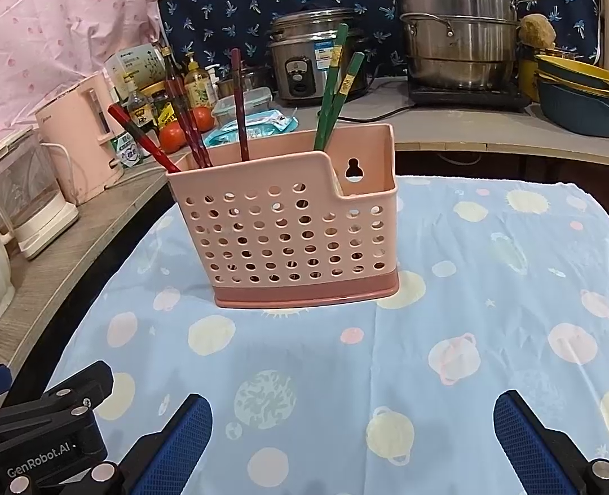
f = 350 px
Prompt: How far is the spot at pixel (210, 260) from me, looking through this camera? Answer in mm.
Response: 317 mm

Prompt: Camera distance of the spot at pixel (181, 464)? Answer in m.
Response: 0.076 m

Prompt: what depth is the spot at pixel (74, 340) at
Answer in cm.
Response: 35.6 cm

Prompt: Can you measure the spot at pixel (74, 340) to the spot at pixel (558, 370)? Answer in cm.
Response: 51.0 cm

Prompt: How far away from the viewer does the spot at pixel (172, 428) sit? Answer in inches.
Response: 3.0 in

